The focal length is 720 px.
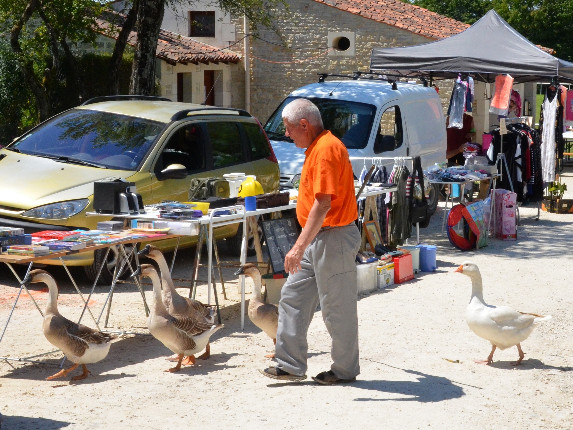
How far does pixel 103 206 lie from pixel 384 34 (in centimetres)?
1854

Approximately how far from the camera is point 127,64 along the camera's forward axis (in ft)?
64.0

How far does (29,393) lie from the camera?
4750 mm

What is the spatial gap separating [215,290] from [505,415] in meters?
2.88

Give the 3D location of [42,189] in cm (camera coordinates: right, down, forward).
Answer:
(-244, -26, 720)

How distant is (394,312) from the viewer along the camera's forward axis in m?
6.98

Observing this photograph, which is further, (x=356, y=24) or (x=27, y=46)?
(x=356, y=24)

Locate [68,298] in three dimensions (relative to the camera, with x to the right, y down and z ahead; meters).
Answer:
(-2.17, 0.83, 7.16)

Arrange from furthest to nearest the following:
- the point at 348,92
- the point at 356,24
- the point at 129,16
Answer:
the point at 356,24
the point at 129,16
the point at 348,92

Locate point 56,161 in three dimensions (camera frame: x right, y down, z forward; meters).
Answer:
(-2.47, -0.58, 7.74)

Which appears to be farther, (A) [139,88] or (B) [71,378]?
(A) [139,88]

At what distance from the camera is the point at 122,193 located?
6.17 meters

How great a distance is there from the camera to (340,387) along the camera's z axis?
192 inches

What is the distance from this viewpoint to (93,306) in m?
6.93

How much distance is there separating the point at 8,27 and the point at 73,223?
14.3 m

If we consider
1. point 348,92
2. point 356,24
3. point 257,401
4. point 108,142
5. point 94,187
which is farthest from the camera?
point 356,24

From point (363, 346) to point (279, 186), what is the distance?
3766mm

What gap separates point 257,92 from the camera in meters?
24.3

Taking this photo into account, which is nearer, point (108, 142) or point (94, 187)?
point (94, 187)

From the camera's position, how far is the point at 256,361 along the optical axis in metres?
5.47

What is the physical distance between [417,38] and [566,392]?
19311 millimetres

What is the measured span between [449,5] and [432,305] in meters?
64.0

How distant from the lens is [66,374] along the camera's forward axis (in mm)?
5082
